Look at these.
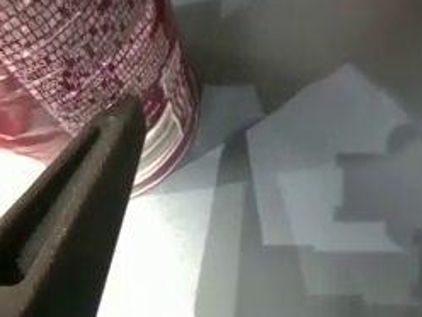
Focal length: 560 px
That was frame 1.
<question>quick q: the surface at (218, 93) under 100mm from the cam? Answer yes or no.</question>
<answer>no</answer>
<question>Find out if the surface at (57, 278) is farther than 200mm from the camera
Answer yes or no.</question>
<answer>no</answer>
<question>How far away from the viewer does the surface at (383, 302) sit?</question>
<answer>Its depth is about 185mm.</answer>
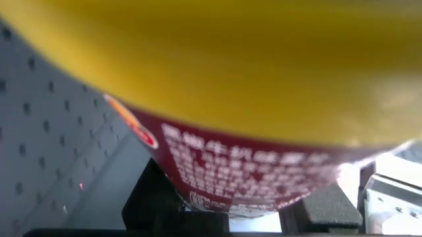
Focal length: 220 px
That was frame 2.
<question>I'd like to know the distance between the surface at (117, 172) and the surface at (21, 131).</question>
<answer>Close to 135mm.</answer>
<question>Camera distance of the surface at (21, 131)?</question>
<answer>Looks like 166mm.</answer>
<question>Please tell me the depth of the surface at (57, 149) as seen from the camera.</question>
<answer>203mm from the camera.</answer>
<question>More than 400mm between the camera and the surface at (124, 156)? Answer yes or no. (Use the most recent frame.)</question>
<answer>no</answer>
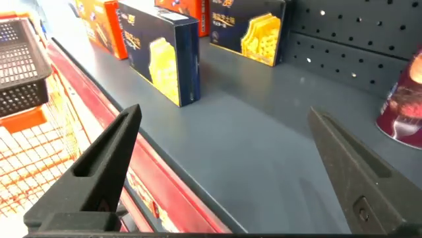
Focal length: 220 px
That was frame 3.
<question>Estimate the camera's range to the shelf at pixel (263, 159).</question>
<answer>Depth: 228mm.</answer>
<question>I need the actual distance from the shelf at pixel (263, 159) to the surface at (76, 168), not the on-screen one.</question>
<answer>approx 185mm</answer>
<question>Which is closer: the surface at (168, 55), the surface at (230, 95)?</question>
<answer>The closer one is the surface at (168, 55).</answer>
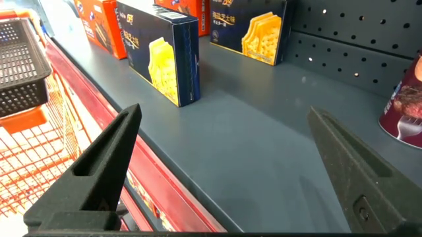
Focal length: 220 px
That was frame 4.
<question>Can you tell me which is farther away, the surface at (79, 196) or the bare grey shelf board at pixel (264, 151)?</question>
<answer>The more distant is the bare grey shelf board at pixel (264, 151).</answer>
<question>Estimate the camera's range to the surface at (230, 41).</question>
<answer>Looks like 422mm.</answer>
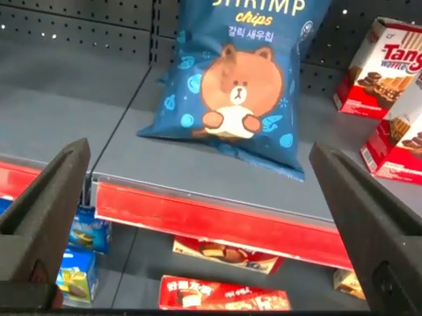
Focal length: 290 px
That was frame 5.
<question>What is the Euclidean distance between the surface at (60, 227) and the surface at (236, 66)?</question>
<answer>It comes to 256mm.</answer>
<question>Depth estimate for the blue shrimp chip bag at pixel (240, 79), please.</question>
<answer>It's 306mm away.</answer>
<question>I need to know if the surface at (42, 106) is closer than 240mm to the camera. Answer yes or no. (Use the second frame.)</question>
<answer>yes</answer>
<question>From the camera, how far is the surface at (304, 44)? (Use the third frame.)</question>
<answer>The surface at (304, 44) sits about 364mm away.</answer>
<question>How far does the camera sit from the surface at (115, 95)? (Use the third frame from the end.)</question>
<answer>Roughly 312mm from the viewpoint.</answer>
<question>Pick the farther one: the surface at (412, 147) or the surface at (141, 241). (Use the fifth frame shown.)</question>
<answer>The surface at (141, 241) sits farther back.</answer>
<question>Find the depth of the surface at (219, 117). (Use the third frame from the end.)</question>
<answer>It's roughly 277mm from the lens.</answer>
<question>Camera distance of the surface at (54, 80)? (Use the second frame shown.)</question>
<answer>That's 179mm.</answer>
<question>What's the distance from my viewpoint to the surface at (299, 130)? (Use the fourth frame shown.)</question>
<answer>It's about 258mm away.</answer>
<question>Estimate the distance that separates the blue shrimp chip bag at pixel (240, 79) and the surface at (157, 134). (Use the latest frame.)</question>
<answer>About 116mm.</answer>
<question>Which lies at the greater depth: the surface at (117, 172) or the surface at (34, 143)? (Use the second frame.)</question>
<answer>The surface at (117, 172) is the farther one.</answer>
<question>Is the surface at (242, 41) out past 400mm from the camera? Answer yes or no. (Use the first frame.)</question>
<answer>no</answer>
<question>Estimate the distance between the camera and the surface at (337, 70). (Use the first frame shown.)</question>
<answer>The depth is 210mm.</answer>
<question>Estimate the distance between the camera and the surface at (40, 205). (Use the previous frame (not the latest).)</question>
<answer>Depth: 64mm.</answer>
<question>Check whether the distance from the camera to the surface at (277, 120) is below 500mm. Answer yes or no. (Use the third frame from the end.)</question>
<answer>yes</answer>
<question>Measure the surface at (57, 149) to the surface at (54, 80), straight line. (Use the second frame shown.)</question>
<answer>67mm</answer>
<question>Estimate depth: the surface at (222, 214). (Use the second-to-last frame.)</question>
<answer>Depth: 178mm.</answer>
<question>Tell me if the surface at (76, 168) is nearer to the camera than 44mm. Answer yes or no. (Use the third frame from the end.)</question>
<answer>no</answer>
